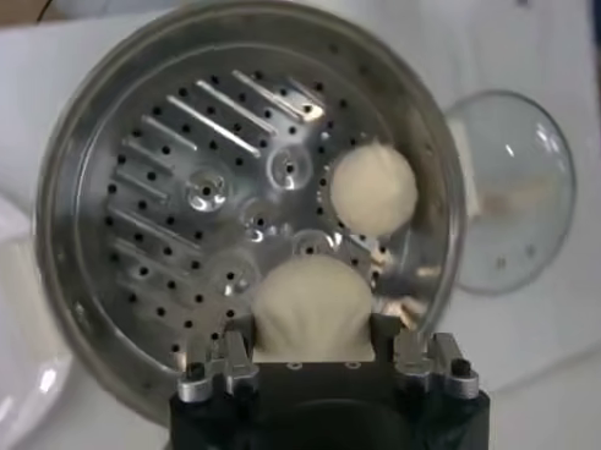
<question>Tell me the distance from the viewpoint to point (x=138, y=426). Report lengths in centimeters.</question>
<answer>The depth is 46.5 cm.</answer>
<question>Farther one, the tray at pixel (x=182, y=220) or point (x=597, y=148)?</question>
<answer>Point (x=597, y=148) is further away.</answer>
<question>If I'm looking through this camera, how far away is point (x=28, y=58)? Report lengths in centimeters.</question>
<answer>The camera is 40.9 cm from point (x=28, y=58).</answer>
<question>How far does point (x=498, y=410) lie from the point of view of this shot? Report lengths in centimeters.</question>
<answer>Somewhere near 57.2 cm.</answer>
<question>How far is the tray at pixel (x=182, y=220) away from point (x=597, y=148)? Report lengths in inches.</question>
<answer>About 25.5 in, straight-line.</answer>
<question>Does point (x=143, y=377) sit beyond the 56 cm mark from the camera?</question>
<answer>No.</answer>
